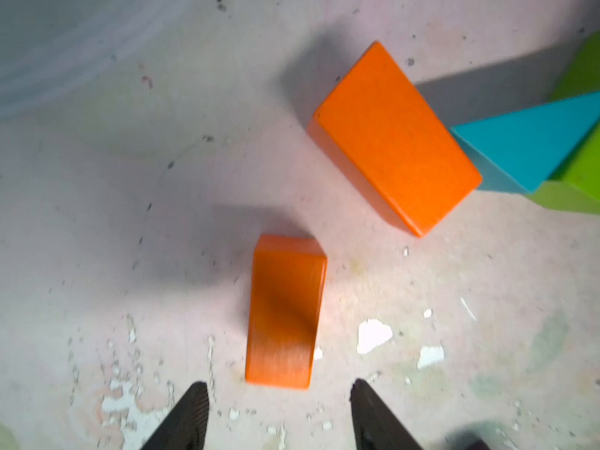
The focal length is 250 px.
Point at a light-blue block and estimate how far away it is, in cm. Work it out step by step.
Pixel: (517, 146)
Opposite edges: (536, 107), (552, 173)
Size in pixels = √((552 - 536)² + (173 - 107)²) = 68 px
True size ≈ 2.2 cm
Depth = focal length × true size / size in pixels = 250 × 2.2 / 68 = 8.1 cm
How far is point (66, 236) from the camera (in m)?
0.128
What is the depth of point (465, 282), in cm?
12.9
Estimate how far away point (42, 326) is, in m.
0.140
